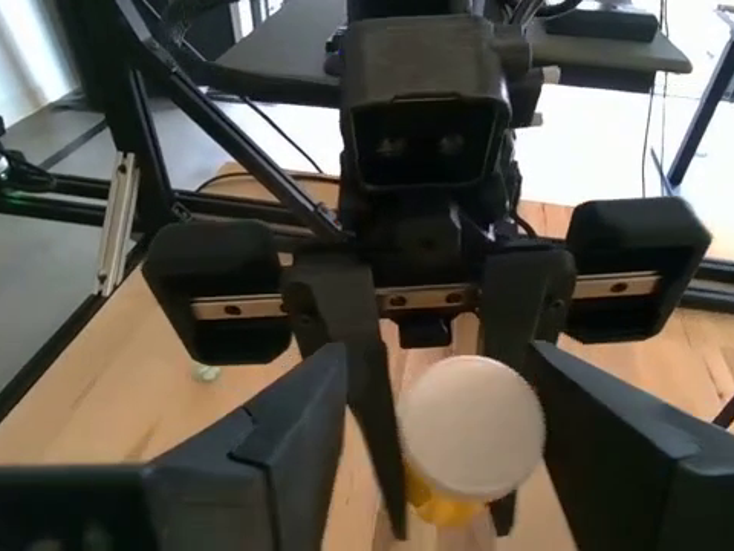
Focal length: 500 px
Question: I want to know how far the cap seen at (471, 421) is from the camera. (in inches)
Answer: It's 3.5 inches away.

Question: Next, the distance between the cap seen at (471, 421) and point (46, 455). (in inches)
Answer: Around 16.5 inches.

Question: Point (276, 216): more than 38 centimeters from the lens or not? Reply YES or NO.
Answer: YES

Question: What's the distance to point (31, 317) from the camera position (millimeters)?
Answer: Somewhere near 1587 millimeters.

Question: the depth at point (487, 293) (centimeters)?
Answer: It's about 16.0 centimeters away.

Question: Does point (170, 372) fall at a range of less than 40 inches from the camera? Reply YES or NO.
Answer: YES

